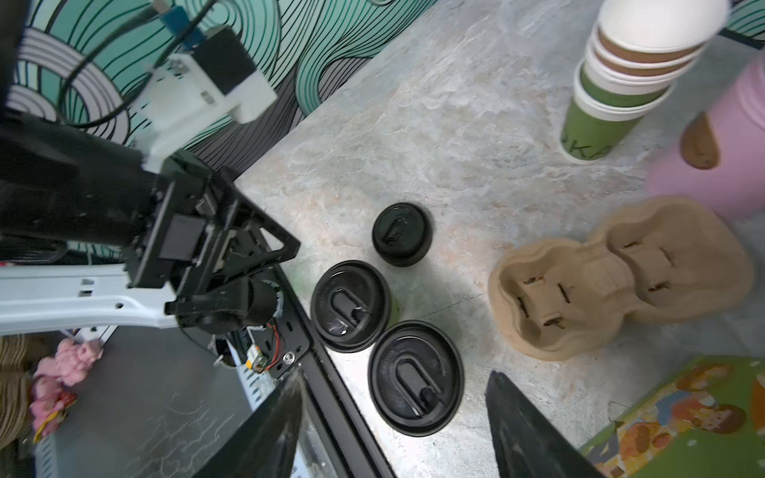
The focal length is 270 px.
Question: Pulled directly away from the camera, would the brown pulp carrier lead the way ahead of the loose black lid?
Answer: no

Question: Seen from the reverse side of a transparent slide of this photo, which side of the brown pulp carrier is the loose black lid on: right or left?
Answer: right

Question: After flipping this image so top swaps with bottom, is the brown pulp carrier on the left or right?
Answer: right

